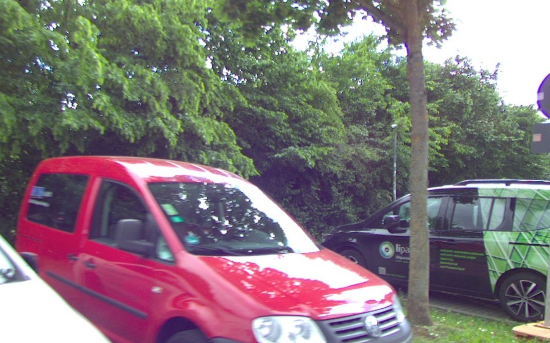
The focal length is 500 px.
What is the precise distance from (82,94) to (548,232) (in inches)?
311

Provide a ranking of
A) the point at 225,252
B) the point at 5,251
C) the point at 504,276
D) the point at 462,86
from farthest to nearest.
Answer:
the point at 462,86
the point at 504,276
the point at 225,252
the point at 5,251

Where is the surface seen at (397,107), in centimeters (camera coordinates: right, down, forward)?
(413, -211, 1816)

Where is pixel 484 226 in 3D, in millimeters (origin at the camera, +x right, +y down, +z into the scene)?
(2836, 754, 7274)

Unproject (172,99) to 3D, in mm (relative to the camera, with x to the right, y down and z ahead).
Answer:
(-2277, -1514, 10906)

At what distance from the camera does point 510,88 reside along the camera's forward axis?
26314 millimetres

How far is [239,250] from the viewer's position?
11.6 feet

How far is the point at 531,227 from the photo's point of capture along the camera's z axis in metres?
7.03

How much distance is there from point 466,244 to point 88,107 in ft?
22.6

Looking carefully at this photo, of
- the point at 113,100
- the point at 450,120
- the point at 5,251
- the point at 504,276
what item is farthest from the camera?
the point at 450,120

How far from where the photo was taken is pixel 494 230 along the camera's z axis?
7.30 m

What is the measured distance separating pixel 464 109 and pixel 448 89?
982mm

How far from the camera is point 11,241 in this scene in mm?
2955

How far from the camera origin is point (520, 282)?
6976mm

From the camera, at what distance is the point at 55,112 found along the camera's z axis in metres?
9.26

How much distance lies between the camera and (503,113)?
22.5 meters

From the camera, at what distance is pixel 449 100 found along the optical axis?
827 inches

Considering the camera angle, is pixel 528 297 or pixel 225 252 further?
pixel 528 297

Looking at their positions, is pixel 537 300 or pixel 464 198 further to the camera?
pixel 464 198

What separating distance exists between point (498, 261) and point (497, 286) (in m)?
0.33

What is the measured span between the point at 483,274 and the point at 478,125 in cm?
1514

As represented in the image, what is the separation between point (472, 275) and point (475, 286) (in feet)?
0.63

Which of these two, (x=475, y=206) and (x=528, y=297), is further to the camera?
(x=475, y=206)
